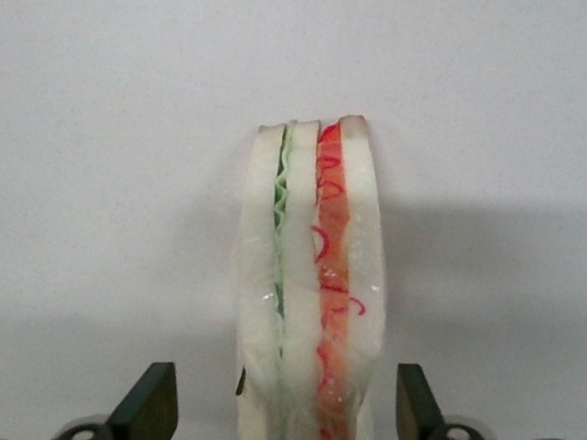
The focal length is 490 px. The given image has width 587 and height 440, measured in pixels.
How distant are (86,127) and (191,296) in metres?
0.09

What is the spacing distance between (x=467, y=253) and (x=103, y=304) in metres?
0.17

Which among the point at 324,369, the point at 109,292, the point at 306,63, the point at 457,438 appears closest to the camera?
the point at 457,438

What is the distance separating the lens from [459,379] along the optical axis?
0.23 meters

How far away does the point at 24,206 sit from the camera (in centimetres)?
22.7

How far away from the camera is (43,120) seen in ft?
0.72

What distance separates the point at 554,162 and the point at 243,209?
0.14m

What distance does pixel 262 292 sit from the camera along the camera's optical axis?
162 mm

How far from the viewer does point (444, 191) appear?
21.5 centimetres

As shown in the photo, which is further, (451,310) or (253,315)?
(451,310)

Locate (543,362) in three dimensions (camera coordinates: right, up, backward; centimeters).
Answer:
(12.1, -6.9, -22.8)

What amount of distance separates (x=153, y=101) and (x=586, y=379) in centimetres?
24.0

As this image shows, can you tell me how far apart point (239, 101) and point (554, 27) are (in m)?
0.14

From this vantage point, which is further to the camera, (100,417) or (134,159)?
(100,417)

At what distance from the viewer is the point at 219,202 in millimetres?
222

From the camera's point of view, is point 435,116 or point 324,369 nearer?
point 324,369

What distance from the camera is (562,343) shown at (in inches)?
8.88

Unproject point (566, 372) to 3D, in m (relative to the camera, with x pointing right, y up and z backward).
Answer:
(0.132, -0.074, -0.228)

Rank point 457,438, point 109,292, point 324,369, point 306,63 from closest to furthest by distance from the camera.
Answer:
1. point 457,438
2. point 324,369
3. point 306,63
4. point 109,292

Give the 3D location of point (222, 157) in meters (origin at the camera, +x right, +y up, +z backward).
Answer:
(-0.031, 0.027, -0.218)

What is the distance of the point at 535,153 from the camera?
20.9 centimetres

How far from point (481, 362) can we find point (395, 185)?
0.316 ft

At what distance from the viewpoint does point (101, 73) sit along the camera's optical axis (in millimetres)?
214
